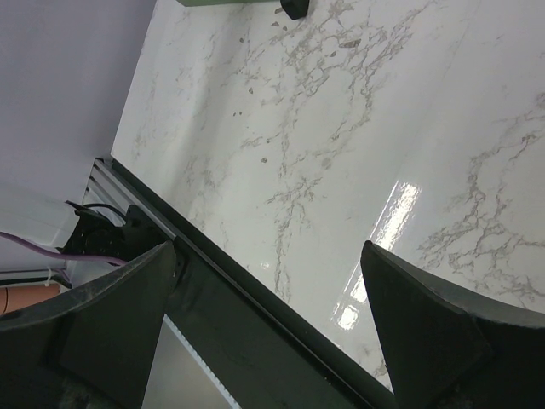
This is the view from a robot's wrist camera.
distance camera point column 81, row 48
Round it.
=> 0.64 m
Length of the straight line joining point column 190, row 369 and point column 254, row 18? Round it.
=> 0.51 m
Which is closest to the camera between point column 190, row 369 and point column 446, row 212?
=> point column 446, row 212
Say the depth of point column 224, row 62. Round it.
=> 0.50 m
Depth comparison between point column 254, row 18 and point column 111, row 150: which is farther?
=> point column 111, row 150
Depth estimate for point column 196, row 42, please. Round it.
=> 0.55 m
